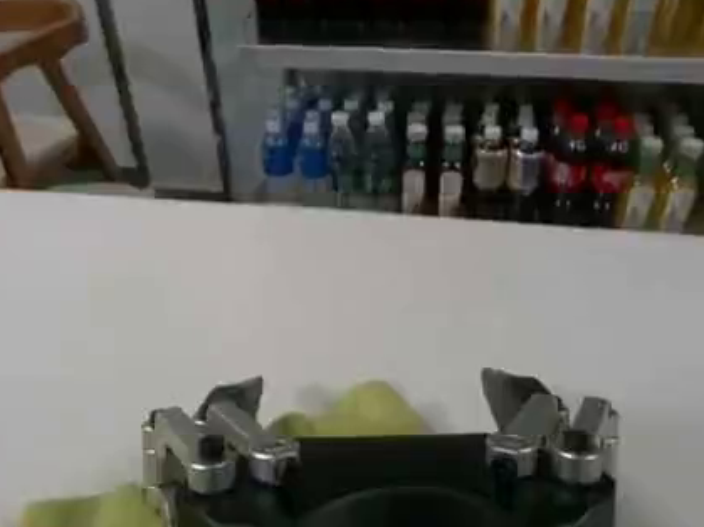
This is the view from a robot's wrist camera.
nearer to lens (the point at (x=362, y=296) / the point at (x=535, y=98)) - the point at (x=362, y=296)
greater camera distance (the point at (x=698, y=187), the point at (x=59, y=19)) - the point at (x=59, y=19)
viewer distance to the point at (x=249, y=103) - 129.3 centimeters
